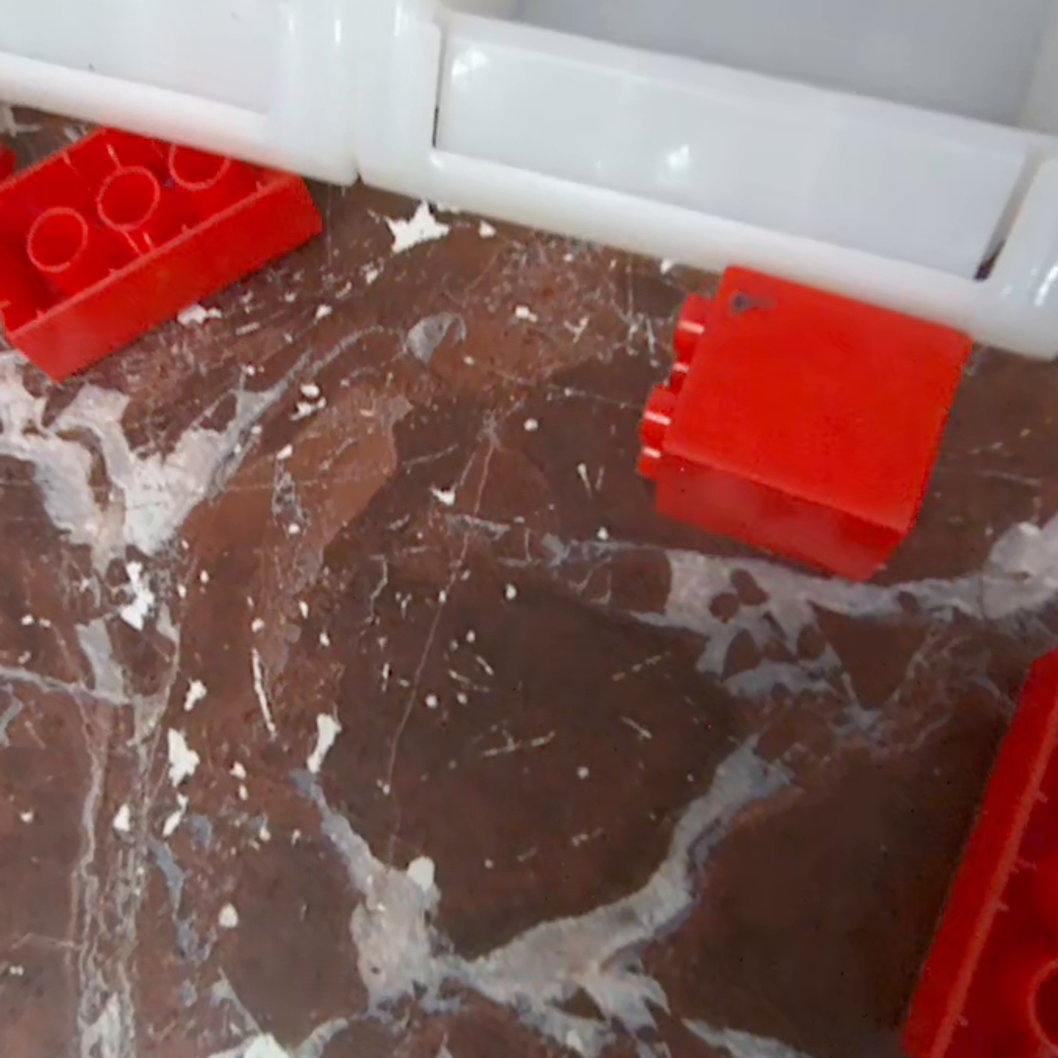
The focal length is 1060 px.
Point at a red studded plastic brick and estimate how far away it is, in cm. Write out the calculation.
Location: (799, 416)
Opposite edges: (670, 380), (933, 465)
Size in the image = √((933 - 670)² + (465 - 380)²) = 276 px
True size ≈ 4.1 cm
Depth = focal length · true size / size in the image = 1060 · 4.1 / 276 = 15.7 cm
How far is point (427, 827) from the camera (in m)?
0.191
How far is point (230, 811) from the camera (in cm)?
19.8
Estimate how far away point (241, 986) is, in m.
0.191
